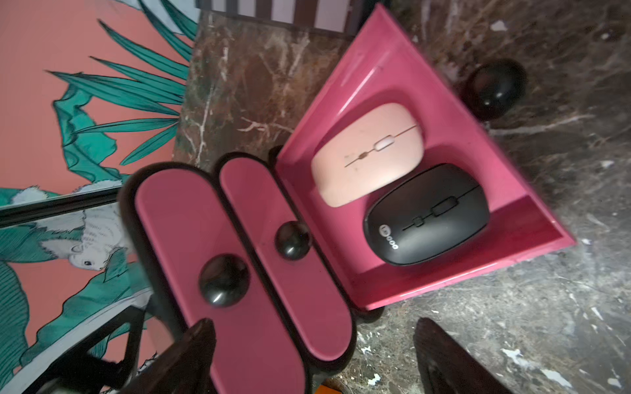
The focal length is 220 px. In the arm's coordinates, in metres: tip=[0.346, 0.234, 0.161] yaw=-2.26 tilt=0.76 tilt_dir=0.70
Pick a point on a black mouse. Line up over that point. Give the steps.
Black mouse: at (432, 212)
Where the gripper would land: (411, 236)
Error right in the picture: about 0.010 m
Error up in the picture: about 0.020 m
Picture right, in the arm's axes = (cos(yaw), sin(yaw)) = (cos(-2.26), sin(-2.26)) = (-0.636, -0.772)
Picture up, in the arm's axes = (-sin(yaw), cos(yaw)) = (0.772, -0.636)
Move = error right * picture right + error up * picture up = 0.010 * (-0.636, -0.772) + 0.020 * (0.772, -0.636) = (0.009, -0.020) m
New position = tip + move = (0.346, 0.234) + (0.009, -0.020) = (0.355, 0.214) m
Length of the move = sqrt(0.009^2 + (-0.020)^2) = 0.022 m
Lined up before the move (within 0.02 m)? 0.022 >= 0.02, so no
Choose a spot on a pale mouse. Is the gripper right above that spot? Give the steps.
Pale mouse: at (373, 152)
Where the gripper would land: (411, 236)
Error right in the picture: about -0.041 m
Error up in the picture: about 0.056 m
Picture right, in the arm's axes = (cos(yaw), sin(yaw)) = (cos(-2.26), sin(-2.26)) = (-0.636, -0.772)
Picture up, in the arm's axes = (-sin(yaw), cos(yaw)) = (0.772, -0.636)
Move = error right * picture right + error up * picture up = -0.041 * (-0.636, -0.772) + 0.056 * (0.772, -0.636) = (0.069, -0.004) m
New position = tip + move = (0.346, 0.234) + (0.069, -0.004) = (0.415, 0.230) m
Length of the move = sqrt(0.069^2 + (-0.004)^2) = 0.069 m
Lined up (within 0.02 m)? 0.069 >= 0.02, so no
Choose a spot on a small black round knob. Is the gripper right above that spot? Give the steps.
Small black round knob: at (224, 276)
Where the gripper would land: (411, 236)
Error right in the picture: about -0.064 m
Error up in the picture: about -0.003 m
Picture right, in the arm's axes = (cos(yaw), sin(yaw)) = (cos(-2.26), sin(-2.26)) = (-0.636, -0.772)
Picture up, in the arm's axes = (-sin(yaw), cos(yaw)) = (0.772, -0.636)
Move = error right * picture right + error up * picture up = -0.064 * (-0.636, -0.772) + (-0.003) * (0.772, -0.636) = (0.038, 0.051) m
New position = tip + move = (0.346, 0.234) + (0.038, 0.051) = (0.384, 0.285) m
Length of the move = sqrt(0.038^2 + 0.051^2) = 0.064 m
Lined up (within 0.02 m)? 0.064 >= 0.02, so no
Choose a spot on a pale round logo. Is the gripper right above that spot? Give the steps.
Pale round logo: at (384, 229)
Where the gripper would land: (411, 236)
Error right in the picture: about -0.021 m
Error up in the picture: about 0.000 m
Picture right, in the arm's axes = (cos(yaw), sin(yaw)) = (cos(-2.26), sin(-2.26)) = (-0.636, -0.772)
Picture up, in the arm's axes = (-sin(yaw), cos(yaw)) = (0.772, -0.636)
Move = error right * picture right + error up * picture up = -0.021 * (-0.636, -0.772) + 0.000 * (0.772, -0.636) = (0.013, 0.016) m
New position = tip + move = (0.346, 0.234) + (0.013, 0.016) = (0.359, 0.250) m
Length of the move = sqrt(0.013^2 + 0.016^2) = 0.021 m
Lined up (within 0.02 m)? 0.021 >= 0.02, so no
